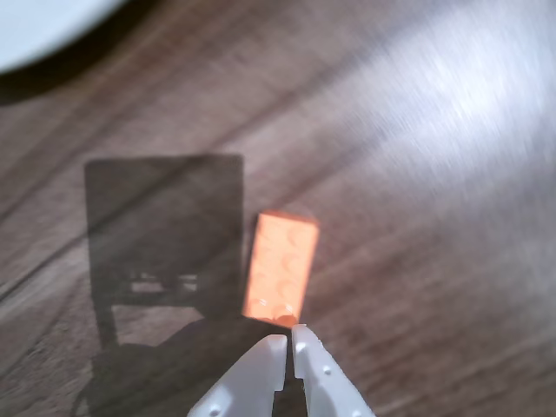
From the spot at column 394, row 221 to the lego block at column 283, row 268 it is 1.3 inches.
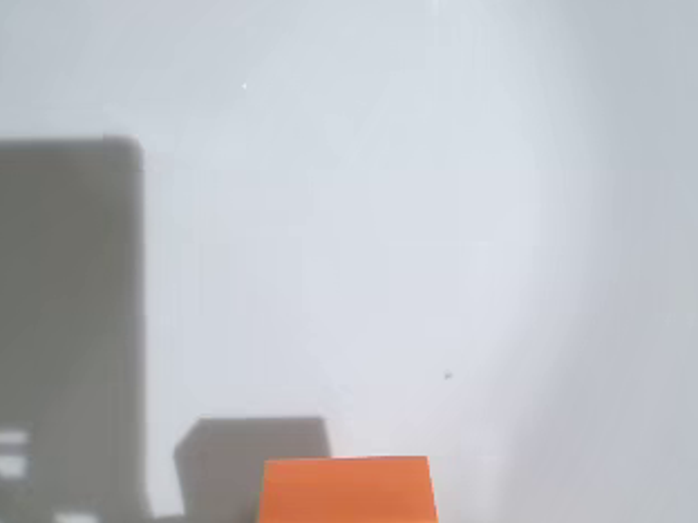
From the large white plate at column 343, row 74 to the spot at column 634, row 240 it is 2.0 inches.
